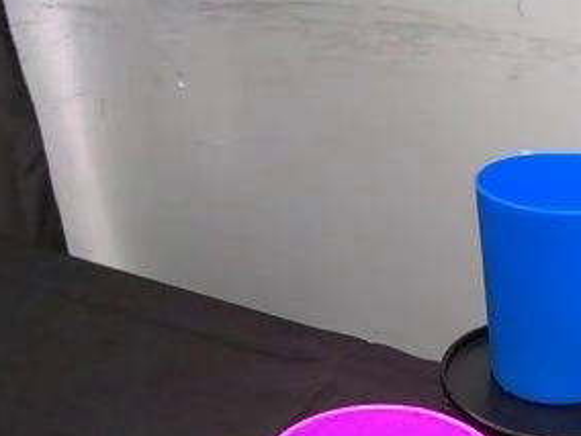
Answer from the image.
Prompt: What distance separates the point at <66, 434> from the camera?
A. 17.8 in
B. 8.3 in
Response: A

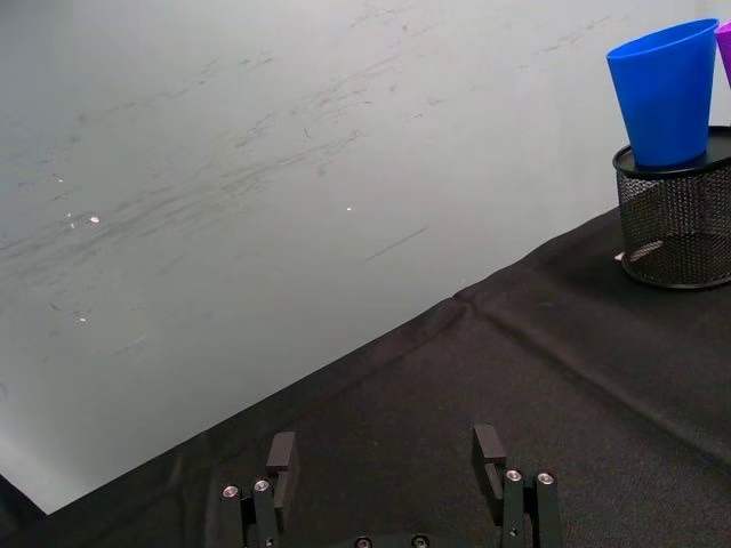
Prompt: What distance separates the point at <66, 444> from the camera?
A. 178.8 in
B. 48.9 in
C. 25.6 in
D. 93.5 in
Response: C

